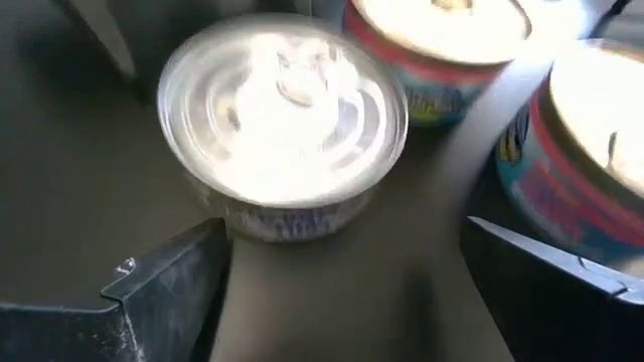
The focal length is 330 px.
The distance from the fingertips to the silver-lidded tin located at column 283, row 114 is 49 millimetres.
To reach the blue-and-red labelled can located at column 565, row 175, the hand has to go right.
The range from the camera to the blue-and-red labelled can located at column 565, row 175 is 118 millimetres.
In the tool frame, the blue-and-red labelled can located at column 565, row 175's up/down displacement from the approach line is 16 millimetres up.
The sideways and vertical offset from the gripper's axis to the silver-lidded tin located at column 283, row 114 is 24 millimetres left and 38 millimetres up.
